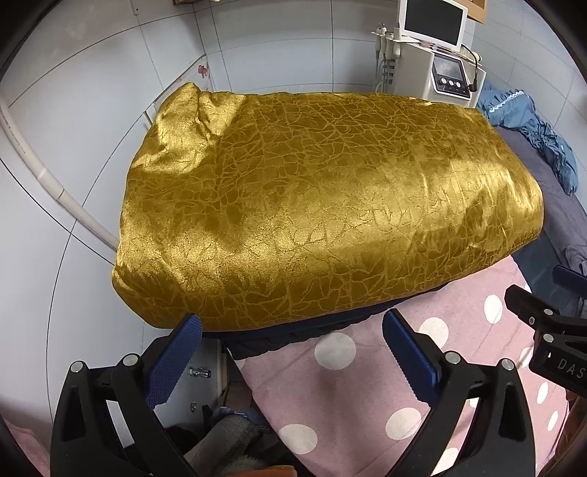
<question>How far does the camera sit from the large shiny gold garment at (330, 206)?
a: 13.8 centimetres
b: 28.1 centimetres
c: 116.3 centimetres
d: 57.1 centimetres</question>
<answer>a</answer>
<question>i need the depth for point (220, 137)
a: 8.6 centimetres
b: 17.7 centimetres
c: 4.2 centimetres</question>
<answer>b</answer>
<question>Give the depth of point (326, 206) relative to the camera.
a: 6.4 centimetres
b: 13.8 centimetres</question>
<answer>b</answer>
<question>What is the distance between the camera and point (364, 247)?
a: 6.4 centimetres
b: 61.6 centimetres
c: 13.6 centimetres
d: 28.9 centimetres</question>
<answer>c</answer>
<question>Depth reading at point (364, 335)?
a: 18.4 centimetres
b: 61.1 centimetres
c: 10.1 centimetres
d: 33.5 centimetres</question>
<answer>d</answer>
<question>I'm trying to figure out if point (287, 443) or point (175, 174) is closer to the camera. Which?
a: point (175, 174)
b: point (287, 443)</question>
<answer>a</answer>
